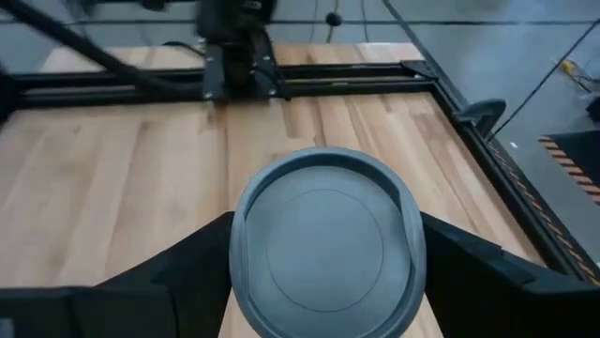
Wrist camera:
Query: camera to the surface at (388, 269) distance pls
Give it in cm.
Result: 9.6 centimeters.
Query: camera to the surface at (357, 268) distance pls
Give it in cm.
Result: 9.8 centimeters.
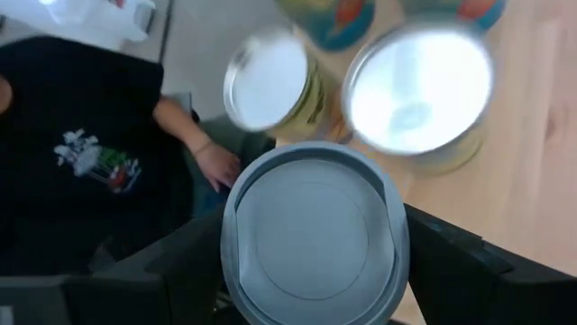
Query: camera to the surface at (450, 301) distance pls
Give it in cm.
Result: 7.4 centimeters.
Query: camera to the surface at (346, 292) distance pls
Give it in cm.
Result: 9.2 centimeters.
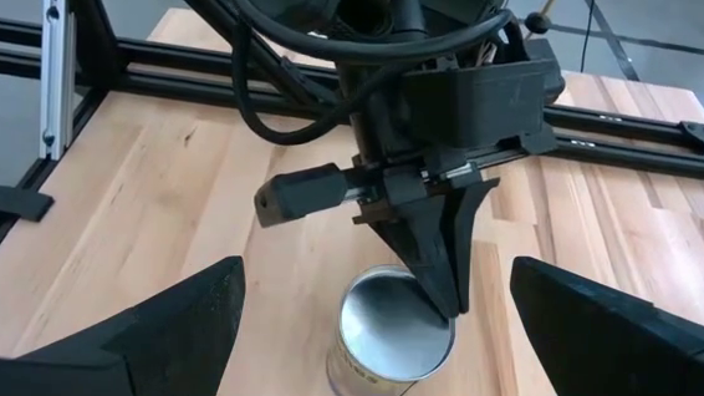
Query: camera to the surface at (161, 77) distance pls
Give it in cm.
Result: 45.3 centimeters.
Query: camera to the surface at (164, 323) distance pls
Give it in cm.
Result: 6.7 centimeters.
